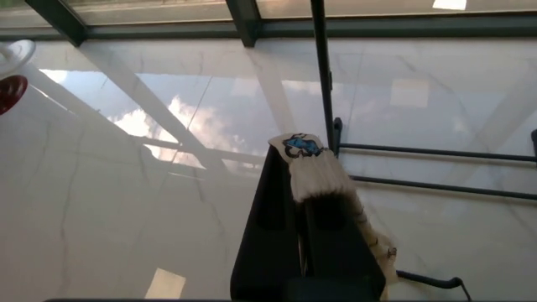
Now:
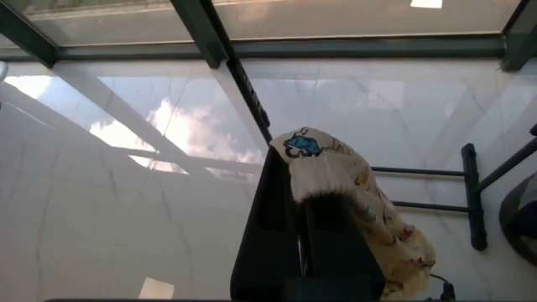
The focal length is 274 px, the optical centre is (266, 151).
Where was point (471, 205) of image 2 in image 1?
out of view
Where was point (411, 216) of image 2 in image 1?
[475, 202]
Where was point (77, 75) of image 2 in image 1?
[104, 55]
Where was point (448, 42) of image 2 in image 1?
[510, 19]
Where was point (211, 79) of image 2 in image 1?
[245, 59]
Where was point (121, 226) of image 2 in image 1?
[147, 208]
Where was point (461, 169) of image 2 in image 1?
[532, 154]
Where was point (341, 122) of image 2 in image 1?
[390, 102]
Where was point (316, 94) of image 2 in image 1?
[361, 74]
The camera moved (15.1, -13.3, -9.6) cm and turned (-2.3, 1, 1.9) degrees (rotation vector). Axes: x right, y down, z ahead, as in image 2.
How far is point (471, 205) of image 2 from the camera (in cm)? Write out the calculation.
Same point in image 1: out of view, so can't triangulate
Depth ≈ 102.6 cm
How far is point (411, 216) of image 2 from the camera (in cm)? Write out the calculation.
Same point in image 1: (475, 202)
Lens distortion: small
With the camera's turn undone = (475, 202) rotated by (2.3, -1, -1.9) degrees = (468, 183)
Disparity in x = 468 − 411 = 57 px
Pixels from centre = 468 − 266 = 202 px
Depth = (focal length × move right − pixels from centre × move ahead) ÷ disparity = (274 × 15.1 − 202 × (-9.6)) ÷ 57 = (4137.4 − (-1939.2)) ÷ 57 = 6076.6 ÷ 57 = 106.6 cm
